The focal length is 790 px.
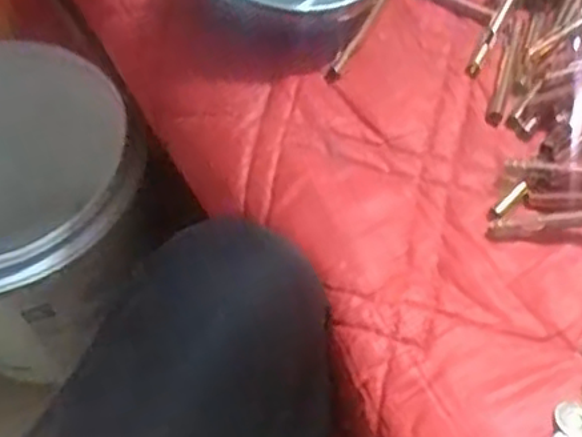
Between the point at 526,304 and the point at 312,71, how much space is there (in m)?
0.20

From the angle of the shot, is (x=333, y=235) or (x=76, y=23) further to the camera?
(x=76, y=23)

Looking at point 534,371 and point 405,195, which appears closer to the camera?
point 534,371

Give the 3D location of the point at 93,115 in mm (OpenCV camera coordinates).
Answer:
(-236, -124, 962)

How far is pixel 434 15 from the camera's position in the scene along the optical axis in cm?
54.0

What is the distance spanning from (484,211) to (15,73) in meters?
0.58

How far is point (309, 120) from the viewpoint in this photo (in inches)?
19.06

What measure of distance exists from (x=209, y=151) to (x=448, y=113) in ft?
0.49

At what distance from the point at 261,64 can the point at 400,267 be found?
167 millimetres

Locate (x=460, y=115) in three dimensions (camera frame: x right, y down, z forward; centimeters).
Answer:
(10.7, -6.5, 49.2)

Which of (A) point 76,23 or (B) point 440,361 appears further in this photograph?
(A) point 76,23

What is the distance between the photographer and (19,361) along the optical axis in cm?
88.3

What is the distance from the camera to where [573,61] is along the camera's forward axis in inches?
18.83

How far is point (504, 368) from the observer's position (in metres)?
0.39

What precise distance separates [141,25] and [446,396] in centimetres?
34.7

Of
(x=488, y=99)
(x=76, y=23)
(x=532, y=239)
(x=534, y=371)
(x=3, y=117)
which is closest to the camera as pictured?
(x=534, y=371)

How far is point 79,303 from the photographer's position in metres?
0.77

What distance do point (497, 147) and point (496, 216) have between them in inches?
2.11

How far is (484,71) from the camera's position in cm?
50.2

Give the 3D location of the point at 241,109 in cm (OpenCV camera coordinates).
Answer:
(-3.1, -6.9, 50.1)

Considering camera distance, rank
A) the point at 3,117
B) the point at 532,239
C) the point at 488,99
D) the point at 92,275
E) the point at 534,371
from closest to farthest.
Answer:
the point at 534,371, the point at 532,239, the point at 488,99, the point at 92,275, the point at 3,117

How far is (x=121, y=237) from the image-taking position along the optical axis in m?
0.70

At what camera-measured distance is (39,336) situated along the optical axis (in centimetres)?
82.5
